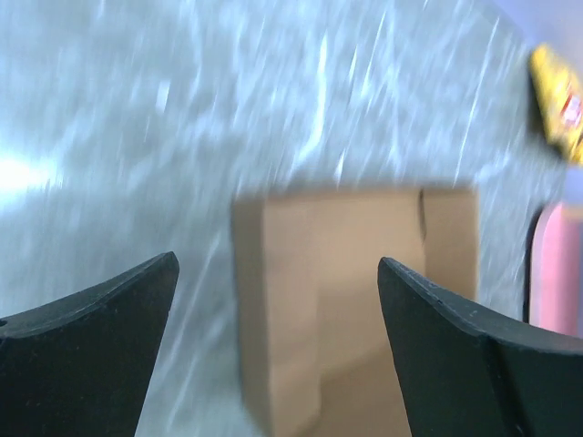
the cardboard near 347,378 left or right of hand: right
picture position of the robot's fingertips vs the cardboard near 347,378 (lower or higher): higher
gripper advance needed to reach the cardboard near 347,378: 1.0 inches
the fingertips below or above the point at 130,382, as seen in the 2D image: above
